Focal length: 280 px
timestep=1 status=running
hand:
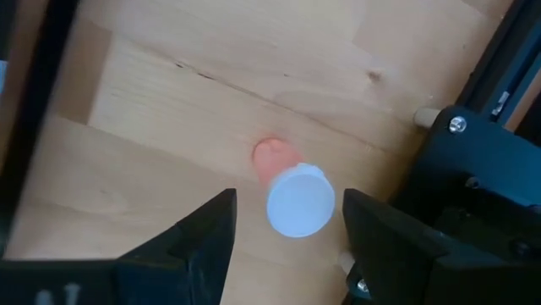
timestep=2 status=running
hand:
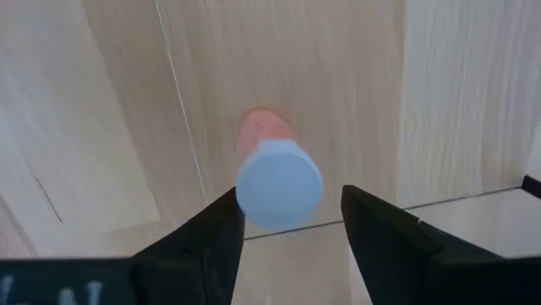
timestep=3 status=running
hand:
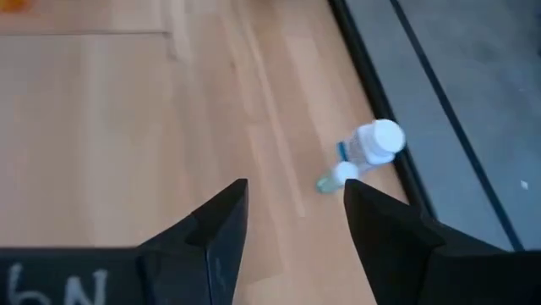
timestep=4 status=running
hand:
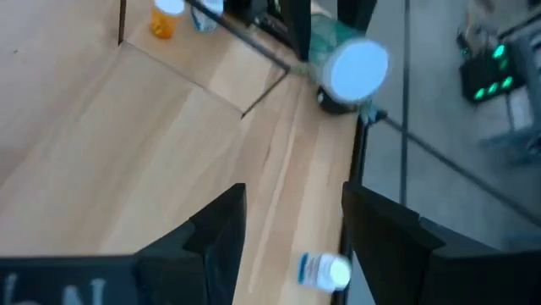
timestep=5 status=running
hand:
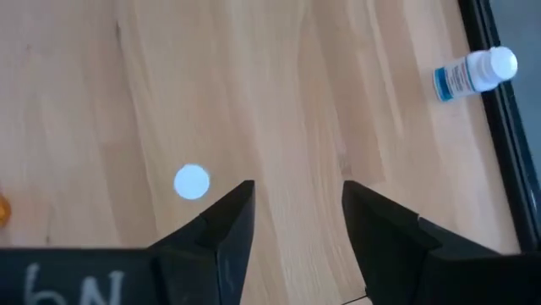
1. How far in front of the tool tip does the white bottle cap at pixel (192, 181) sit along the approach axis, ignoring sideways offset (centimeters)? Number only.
9.3
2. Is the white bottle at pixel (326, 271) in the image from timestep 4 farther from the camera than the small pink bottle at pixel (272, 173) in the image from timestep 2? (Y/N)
Y
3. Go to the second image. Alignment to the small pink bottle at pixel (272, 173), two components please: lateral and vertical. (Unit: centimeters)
1.0 to the left, then 2.1 up
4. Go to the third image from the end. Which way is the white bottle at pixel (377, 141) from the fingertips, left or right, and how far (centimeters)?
10.5 to the right
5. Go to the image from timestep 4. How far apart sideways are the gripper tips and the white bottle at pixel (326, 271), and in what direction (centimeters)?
6.9 to the right
